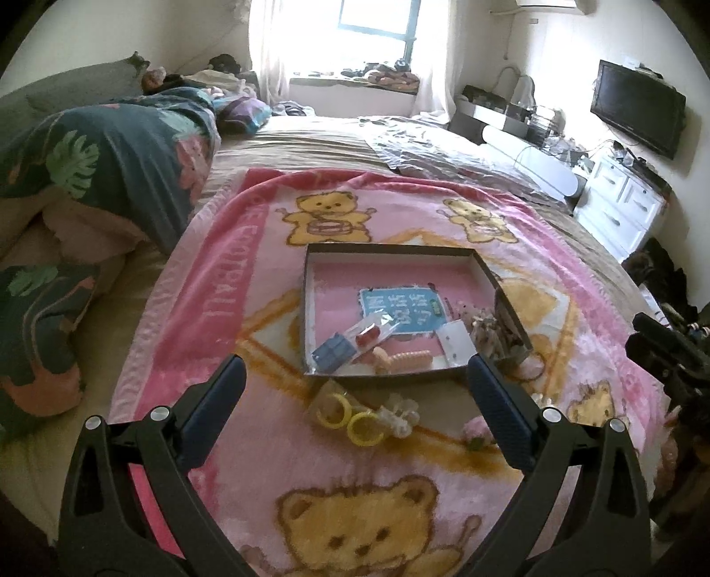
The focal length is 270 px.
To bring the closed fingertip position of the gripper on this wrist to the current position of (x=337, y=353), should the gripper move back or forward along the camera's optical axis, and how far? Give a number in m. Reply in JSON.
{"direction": "forward", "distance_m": 0.156}

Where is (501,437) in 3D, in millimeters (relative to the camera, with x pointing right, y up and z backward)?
(51, -53, -73)

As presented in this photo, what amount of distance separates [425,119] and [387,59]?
0.843 m

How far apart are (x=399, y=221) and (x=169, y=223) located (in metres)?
0.452

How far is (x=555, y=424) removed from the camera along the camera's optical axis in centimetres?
5.7

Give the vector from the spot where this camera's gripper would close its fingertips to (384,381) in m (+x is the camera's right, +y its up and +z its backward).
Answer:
(0.032, -0.070, -0.146)

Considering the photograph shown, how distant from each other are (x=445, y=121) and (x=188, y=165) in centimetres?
264.0

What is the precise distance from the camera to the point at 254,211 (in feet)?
1.770

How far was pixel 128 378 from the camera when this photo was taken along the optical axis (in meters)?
0.242

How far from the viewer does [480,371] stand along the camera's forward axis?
9.7 centimetres

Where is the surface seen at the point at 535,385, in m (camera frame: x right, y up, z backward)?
(0.257, -0.145, -0.307)

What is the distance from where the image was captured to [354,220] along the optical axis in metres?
0.556

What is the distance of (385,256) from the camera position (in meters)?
0.452

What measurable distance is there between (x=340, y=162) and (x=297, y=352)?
699mm

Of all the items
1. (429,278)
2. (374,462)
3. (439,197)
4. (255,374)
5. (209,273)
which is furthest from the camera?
(439,197)

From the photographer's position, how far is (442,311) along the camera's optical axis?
1.277 ft

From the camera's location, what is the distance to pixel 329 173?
0.670 m

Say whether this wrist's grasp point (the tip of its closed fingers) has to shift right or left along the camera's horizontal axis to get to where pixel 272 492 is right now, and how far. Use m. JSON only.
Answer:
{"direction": "left", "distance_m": 0.077}

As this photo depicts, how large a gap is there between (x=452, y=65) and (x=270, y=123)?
205.4 cm

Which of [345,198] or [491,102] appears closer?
[345,198]

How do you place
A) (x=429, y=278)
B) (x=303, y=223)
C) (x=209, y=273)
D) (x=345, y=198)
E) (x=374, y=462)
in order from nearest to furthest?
(x=374, y=462)
(x=209, y=273)
(x=429, y=278)
(x=303, y=223)
(x=345, y=198)

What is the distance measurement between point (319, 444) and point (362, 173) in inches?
25.82

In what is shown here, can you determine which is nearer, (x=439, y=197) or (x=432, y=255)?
(x=432, y=255)

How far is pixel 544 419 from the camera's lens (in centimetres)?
6.1

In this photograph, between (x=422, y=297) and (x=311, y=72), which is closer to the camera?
(x=422, y=297)

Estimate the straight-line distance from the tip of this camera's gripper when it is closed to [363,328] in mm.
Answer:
211

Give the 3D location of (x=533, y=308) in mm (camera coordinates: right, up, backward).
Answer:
(326, -47, -419)
